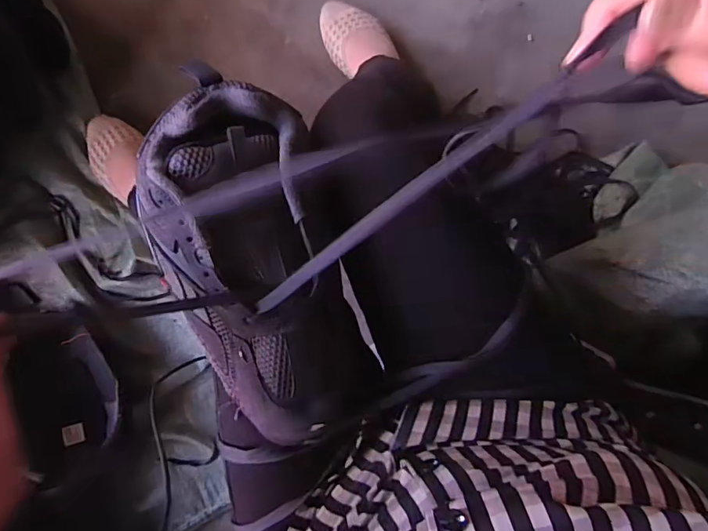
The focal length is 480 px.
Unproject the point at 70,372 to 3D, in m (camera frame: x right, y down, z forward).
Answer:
(-0.416, 0.157, 0.688)

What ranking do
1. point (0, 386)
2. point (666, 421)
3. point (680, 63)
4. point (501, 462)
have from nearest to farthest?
point (680, 63), point (0, 386), point (501, 462), point (666, 421)

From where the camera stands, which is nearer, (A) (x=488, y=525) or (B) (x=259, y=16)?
(A) (x=488, y=525)

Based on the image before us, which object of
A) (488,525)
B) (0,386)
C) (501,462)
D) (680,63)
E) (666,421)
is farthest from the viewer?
(666,421)

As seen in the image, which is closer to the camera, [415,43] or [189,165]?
[189,165]

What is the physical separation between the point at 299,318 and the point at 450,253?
117 millimetres

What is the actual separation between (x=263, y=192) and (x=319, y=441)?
186 millimetres

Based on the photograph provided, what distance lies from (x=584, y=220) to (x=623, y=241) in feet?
0.404

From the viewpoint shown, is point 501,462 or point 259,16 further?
point 259,16

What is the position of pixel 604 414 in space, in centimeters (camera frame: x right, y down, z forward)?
(19.1, 11.4, 37.3)

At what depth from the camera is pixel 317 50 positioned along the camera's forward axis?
2.470ft

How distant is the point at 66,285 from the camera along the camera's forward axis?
70.3cm

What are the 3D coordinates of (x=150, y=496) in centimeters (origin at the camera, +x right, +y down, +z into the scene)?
(-30.7, 34.7, 71.3)

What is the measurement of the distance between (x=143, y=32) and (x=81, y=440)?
2.081ft

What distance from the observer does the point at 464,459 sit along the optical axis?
30.9 cm

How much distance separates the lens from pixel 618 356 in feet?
1.974

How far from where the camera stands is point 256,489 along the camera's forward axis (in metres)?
0.374

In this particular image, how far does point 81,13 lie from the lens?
0.735m

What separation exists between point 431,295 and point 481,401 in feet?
0.290

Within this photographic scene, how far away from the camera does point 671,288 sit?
53.2 centimetres

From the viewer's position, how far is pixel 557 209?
0.727 m

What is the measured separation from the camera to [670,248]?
0.551 m

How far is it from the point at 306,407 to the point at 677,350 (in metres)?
0.506
